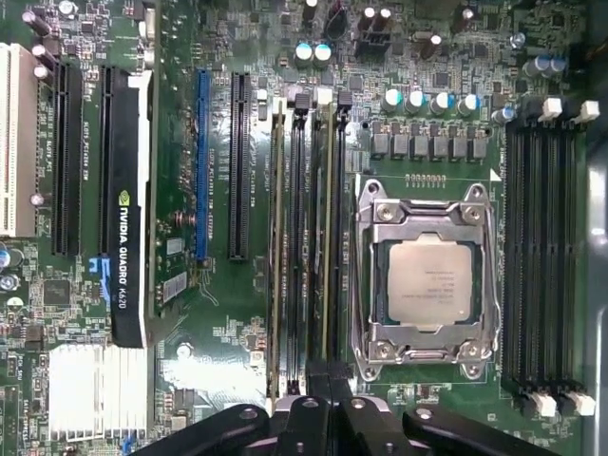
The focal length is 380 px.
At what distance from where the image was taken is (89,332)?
0.596 feet

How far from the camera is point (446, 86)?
7.75 inches

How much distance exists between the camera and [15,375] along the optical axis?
0.586 feet

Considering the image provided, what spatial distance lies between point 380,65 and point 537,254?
0.129 metres

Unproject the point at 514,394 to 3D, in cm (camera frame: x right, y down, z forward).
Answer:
(11.0, 8.4, 19.3)

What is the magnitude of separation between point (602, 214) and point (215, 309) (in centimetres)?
21.0

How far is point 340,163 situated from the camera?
0.190 meters

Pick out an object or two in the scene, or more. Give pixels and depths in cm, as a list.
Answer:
- processor socket [425,275]: 18.8 cm

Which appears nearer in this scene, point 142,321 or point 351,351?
point 142,321

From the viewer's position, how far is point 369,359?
189mm

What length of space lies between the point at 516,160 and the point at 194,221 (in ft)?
0.544

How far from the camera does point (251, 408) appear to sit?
4.13 inches

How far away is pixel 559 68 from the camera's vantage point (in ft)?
0.634

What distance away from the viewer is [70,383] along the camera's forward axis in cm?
17.0

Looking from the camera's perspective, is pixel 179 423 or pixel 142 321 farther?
pixel 179 423

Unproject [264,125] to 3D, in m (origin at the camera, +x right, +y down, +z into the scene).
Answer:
(-0.019, -0.054, 0.189)
